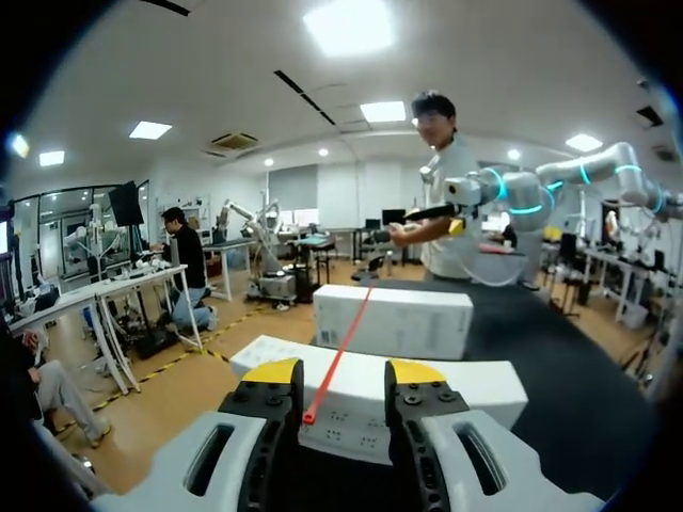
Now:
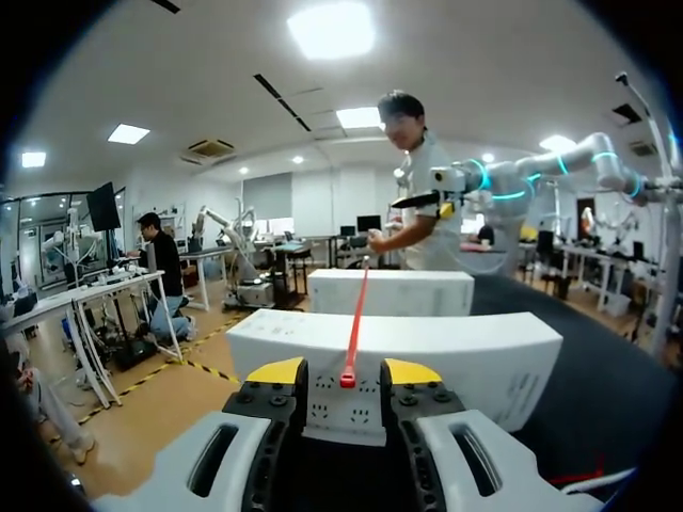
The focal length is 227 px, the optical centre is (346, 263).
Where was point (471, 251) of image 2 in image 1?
[492, 252]
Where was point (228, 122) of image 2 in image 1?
[251, 116]
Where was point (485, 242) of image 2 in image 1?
[507, 244]
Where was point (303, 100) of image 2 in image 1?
[326, 95]
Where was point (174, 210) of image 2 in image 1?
[198, 202]
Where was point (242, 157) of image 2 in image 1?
[267, 149]
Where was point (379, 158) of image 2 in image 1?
[405, 151]
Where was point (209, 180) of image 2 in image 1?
[234, 172]
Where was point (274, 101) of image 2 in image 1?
[297, 96]
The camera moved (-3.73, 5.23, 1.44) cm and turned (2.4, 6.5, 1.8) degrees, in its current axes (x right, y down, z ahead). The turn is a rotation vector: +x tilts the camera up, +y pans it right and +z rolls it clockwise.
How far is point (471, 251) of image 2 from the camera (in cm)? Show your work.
Same point in image 1: (492, 252)
Lens distortion: too large to triangulate
Depth ≈ 168.4 cm
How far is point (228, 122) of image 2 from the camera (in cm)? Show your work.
Same point in image 1: (251, 116)
Lens distortion: too large to triangulate
Depth ≈ 242.1 cm
